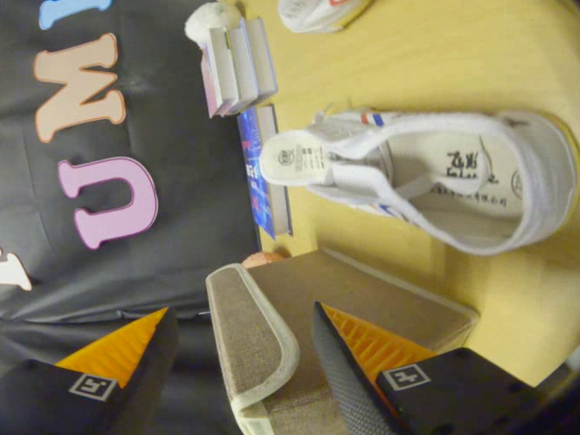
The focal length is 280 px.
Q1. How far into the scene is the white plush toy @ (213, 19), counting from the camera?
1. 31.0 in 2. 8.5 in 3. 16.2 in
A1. 3.

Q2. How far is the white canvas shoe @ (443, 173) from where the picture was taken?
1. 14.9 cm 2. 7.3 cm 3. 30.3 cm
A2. 1.

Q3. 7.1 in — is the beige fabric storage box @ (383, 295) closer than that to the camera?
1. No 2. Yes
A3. 1.

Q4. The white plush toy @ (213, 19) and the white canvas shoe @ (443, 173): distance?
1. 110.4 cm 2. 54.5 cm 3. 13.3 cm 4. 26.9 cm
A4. 2.

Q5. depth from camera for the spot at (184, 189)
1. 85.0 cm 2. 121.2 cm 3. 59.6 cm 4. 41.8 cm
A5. 1.

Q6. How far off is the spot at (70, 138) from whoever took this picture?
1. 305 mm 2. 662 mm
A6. 2.

